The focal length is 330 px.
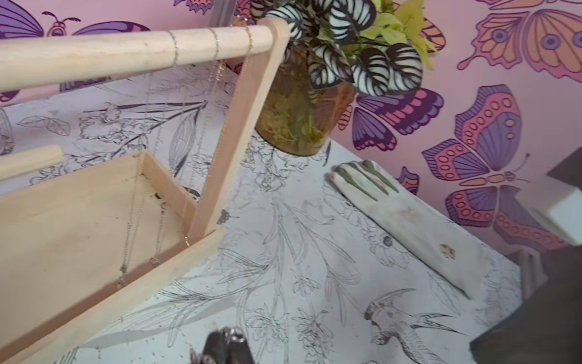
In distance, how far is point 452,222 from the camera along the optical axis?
0.72 metres

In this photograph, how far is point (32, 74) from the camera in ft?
0.36

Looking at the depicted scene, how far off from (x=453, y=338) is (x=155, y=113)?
0.52 m

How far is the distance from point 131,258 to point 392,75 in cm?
37.5

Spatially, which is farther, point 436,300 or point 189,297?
point 436,300

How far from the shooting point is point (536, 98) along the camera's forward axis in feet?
1.93

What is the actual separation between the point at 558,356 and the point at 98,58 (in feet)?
1.08

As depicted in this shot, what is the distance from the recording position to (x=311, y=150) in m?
0.62

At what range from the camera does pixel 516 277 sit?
62.3 centimetres

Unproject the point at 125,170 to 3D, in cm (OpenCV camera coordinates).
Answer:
(-20.9, -1.3, 38.6)

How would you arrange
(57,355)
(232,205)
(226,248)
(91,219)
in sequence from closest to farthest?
(57,355) < (91,219) < (226,248) < (232,205)

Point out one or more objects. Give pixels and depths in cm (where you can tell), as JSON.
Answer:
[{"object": "silver necklace", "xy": [208, 361]}, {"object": "crossbar", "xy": [27, 60], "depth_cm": 10.8}]

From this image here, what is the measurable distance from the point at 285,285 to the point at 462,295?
0.908 ft

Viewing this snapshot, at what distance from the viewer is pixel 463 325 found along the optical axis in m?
0.49

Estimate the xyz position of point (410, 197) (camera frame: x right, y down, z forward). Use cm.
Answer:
(20.4, 2.4, 64.5)

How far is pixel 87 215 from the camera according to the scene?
33.9 centimetres

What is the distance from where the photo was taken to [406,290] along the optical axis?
487 mm

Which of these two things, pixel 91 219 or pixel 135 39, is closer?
pixel 135 39
